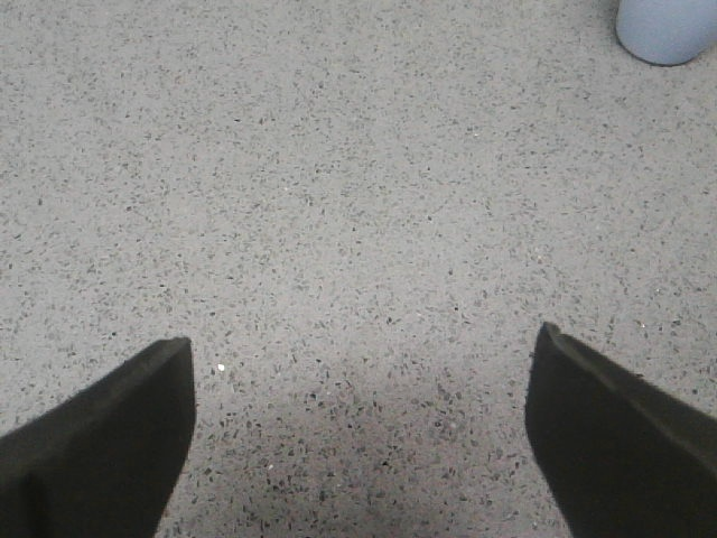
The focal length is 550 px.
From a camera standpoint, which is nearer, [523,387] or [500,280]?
[523,387]

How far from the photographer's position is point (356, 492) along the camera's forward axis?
0.757 ft

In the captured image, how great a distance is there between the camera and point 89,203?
0.297 meters

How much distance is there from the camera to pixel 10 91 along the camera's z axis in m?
0.335

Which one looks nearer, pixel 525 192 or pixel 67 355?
pixel 67 355

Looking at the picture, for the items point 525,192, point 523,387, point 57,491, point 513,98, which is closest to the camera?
point 57,491

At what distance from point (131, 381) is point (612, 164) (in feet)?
0.962

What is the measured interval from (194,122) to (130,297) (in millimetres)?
112

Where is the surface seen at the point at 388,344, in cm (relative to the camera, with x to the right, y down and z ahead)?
(1.4, 4.8, 26.1)

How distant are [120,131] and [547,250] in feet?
0.813

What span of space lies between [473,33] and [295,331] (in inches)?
8.98

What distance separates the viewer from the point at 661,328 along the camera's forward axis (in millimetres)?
265

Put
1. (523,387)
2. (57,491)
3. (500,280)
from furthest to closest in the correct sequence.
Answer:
(500,280) → (523,387) → (57,491)

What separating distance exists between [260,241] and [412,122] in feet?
0.378

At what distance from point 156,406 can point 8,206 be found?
262mm

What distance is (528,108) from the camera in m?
0.329

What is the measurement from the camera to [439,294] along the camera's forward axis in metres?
0.273

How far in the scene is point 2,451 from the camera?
66 mm

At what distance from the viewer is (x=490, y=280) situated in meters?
0.277

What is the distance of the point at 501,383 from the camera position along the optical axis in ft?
0.827

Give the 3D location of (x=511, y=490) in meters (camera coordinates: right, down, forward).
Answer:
(0.063, 0.103, 0.231)

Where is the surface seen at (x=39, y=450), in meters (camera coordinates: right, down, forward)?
(-0.038, 0.025, 0.067)

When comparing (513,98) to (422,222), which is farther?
(513,98)
